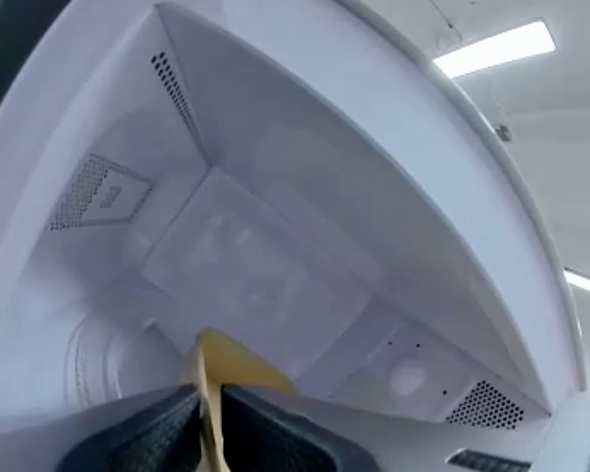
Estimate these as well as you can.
What distance is point <357, 339> from the camera at?
32.4 centimeters

Assess if point <58, 113> is at a larger distance from the camera than the microwave located at <225, 227>. Answer yes or no.
no

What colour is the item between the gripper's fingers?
It is a pale yellow or tan colour.

How much distance separates the camera from point <53, 230>?
11.1 centimeters

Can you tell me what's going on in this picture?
A dark-fingered gripper holds a yellowish object at the opening of what looks like an empty microwave, with lit ceiling lights in the background.

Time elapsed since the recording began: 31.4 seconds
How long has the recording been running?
31.4 seconds

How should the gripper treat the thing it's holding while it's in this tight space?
Keep a steady, gentle grip and move slowly so it doesn't knock against the walls.

